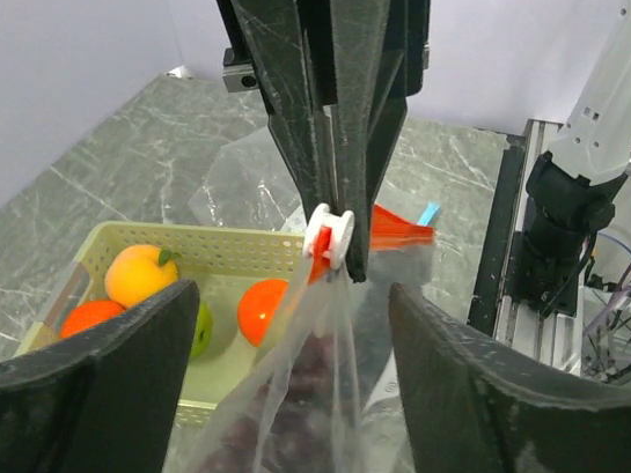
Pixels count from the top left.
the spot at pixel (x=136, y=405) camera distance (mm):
102
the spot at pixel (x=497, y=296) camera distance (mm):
562
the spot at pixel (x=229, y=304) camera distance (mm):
554
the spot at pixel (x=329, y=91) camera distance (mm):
126
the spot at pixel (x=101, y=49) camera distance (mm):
790
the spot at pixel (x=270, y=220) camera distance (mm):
652
